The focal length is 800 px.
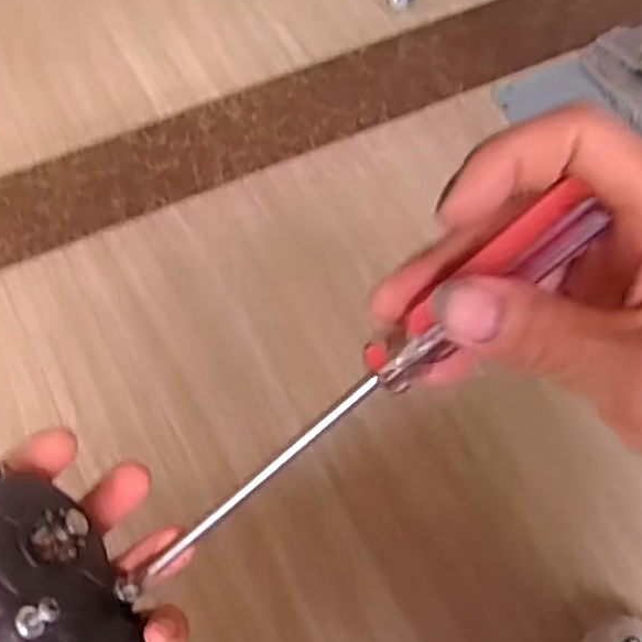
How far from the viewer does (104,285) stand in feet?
3.09

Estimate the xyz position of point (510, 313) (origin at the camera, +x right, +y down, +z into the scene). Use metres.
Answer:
(0.055, -0.001, 0.236)

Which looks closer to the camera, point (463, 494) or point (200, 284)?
point (463, 494)

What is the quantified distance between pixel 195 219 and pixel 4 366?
294mm

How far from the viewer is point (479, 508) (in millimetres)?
822

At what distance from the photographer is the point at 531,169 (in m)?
0.24

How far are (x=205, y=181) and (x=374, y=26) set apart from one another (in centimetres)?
33.6

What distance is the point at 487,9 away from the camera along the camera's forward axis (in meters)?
1.16

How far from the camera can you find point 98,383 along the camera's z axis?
0.88 metres

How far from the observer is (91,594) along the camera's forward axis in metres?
0.27

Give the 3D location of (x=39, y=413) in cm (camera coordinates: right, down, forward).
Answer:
(-30.7, 10.2, 85.0)

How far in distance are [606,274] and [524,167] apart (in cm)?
5.1

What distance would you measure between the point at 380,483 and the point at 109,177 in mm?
532

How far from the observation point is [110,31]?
1.16 metres

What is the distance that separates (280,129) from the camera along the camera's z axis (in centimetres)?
108.9

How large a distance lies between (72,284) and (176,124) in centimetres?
27.9

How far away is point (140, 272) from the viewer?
95.6 centimetres

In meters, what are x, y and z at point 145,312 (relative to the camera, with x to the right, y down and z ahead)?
(-0.203, -0.007, 0.920)

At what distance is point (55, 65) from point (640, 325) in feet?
3.47
